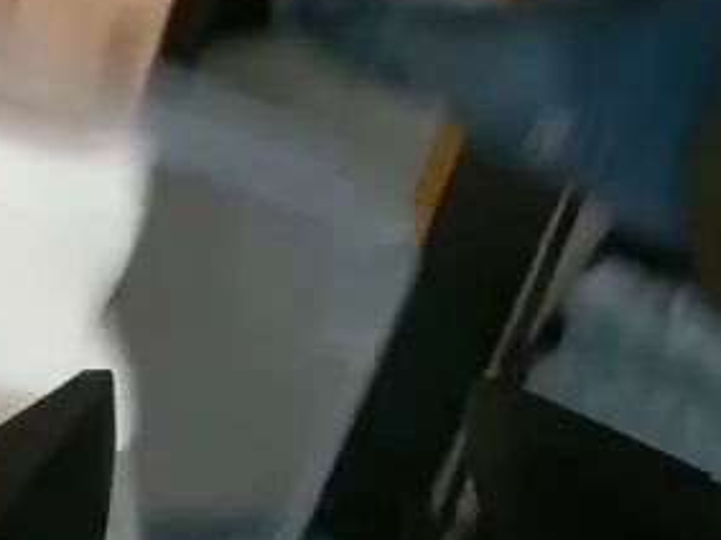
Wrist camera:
**Question:** Checking: how far is point (719, 245) from my camera right now in mm? Tell me briefly.
**Answer:** About 712 millimetres from the camera.

**Question:** What's the distance to point (589, 161) from the camera position in mm? Tell me briefly.
**Answer:** 820 millimetres from the camera.

**Question:** Please verify whether the lens is less than 38 millimetres from point (554, 429). Reply YES or NO.
**Answer:** NO

**Question:** I'd like the distance from the camera to point (645, 156). [mm] Tell me briefly.
**Answer:** Depth: 770 millimetres.

**Question:** quick q: point (327, 411) farther from cam than point (429, 54)? Reply YES or NO.
**Answer:** NO

